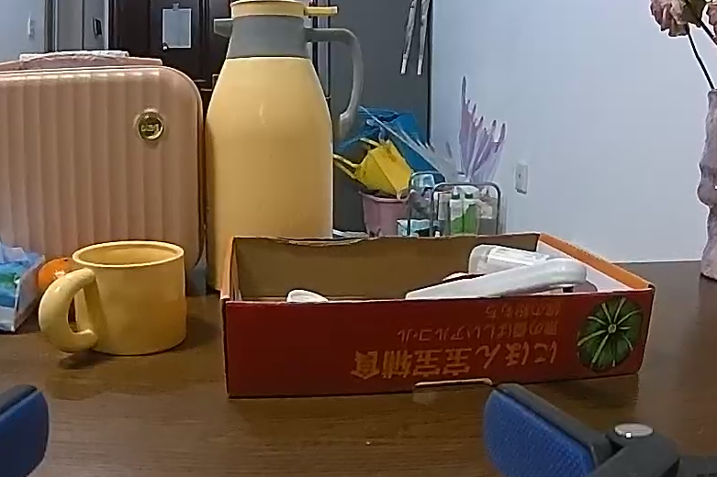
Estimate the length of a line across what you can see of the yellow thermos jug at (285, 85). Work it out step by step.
Physical size: about 24.9 cm
Opposite edges: (272, 236), (293, 0)
Apparent size = sqrt((293 - 272)^2 + (236 - 0)^2) = 237 px
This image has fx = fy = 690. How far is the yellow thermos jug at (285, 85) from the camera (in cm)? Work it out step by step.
Depth = focal length * physical size / apparent size = 690 * 24.9 / 237 = 72.5 cm
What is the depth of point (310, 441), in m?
0.40
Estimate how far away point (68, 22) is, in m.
4.14
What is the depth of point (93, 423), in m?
0.42
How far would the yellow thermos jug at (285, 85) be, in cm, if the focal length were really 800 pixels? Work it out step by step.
Depth = focal length * physical size / apparent size = 800 * 24.9 / 237 = 84.1 cm
